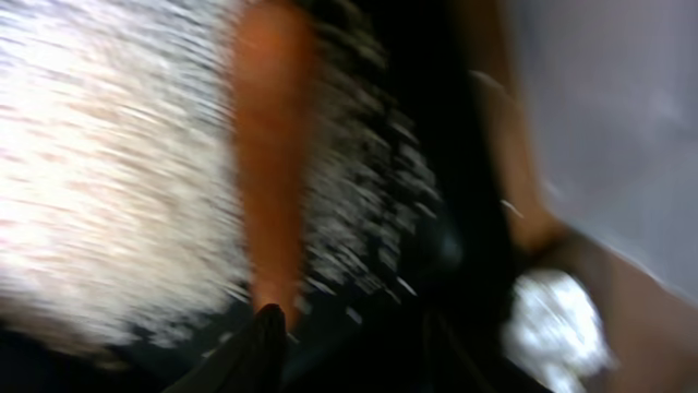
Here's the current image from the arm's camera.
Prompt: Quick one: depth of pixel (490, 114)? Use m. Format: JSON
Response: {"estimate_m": 0.168}

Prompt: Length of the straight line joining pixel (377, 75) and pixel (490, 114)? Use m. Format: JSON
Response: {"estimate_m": 0.063}

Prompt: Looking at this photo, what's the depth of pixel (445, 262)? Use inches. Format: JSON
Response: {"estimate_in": 7.7}

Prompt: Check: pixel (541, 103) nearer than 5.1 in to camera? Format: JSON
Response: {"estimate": false}

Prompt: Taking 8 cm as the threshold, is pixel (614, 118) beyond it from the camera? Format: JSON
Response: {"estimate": true}

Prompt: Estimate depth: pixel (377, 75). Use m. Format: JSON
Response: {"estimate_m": 0.139}

